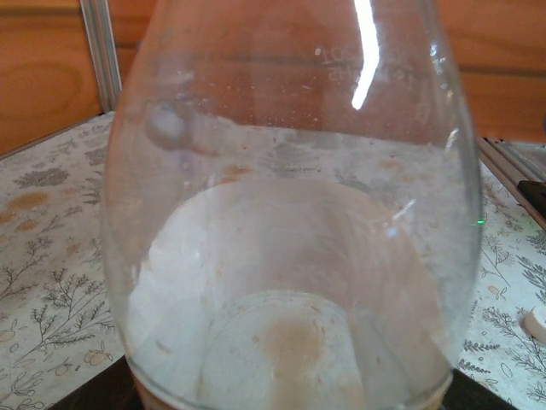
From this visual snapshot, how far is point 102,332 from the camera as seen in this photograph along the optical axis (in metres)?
0.232

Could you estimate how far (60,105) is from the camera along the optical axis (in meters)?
0.619

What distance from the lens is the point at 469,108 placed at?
61.5 cm

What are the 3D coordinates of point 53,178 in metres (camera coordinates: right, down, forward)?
(-0.284, -0.033, 0.425)

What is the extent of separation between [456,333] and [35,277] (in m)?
0.336

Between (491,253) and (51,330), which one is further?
(491,253)

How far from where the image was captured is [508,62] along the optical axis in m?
0.576

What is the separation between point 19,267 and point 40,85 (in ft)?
1.412

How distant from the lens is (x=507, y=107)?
24.07 inches

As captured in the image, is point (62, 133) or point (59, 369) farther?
point (62, 133)

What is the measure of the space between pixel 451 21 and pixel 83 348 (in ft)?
2.232

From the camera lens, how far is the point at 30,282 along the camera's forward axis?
0.885 feet

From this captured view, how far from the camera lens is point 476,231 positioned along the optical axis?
0.352 m

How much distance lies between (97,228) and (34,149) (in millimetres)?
268

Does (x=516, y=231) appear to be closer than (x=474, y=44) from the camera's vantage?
Yes

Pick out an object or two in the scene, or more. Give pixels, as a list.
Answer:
- broad glassy curve (290,213)

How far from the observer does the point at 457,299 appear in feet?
0.866

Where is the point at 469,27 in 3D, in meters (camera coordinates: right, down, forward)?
(0.333, -0.300, 0.559)
